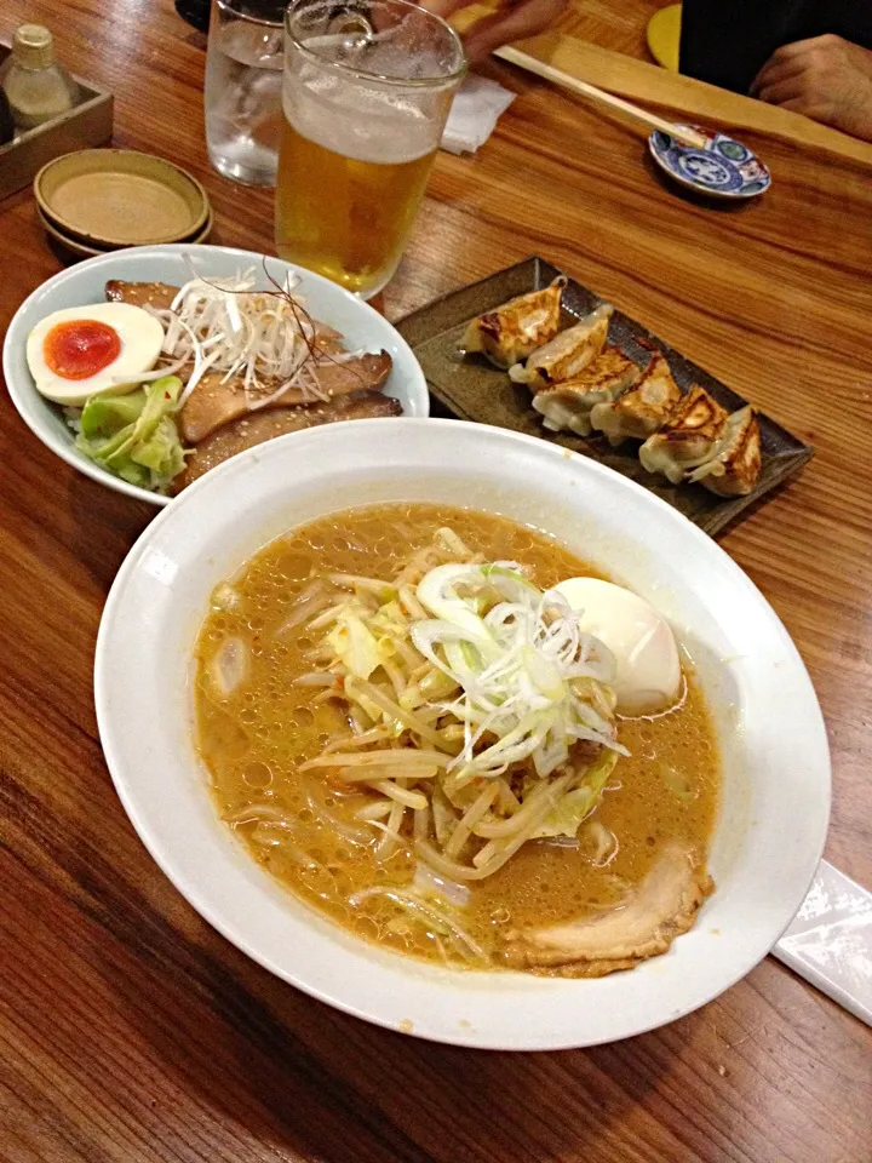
From the camera's viewpoint, the farther of the stacked beige ceramic plate located at <119, 201> and the blue and white patterned dish located at <711, 165> is the blue and white patterned dish.
The soft-boiled egg with orange yolk located at <92, 351> appears at a camera distance of 0.576 m.
The nearer to the camera, of point <459, 143> and the sliced chashu pork located at <279, 428>, is the sliced chashu pork located at <279, 428>.
The distance between the lens and the black rectangular plate located at <520, 414> is 0.670 m.
From the viewpoint of this photo, point <419, 815> is 0.482 m away.
Point <434, 697> lies at roughly 0.492 m from the camera.
The distance from the camera to point <84, 961> comes out to 0.459 m.
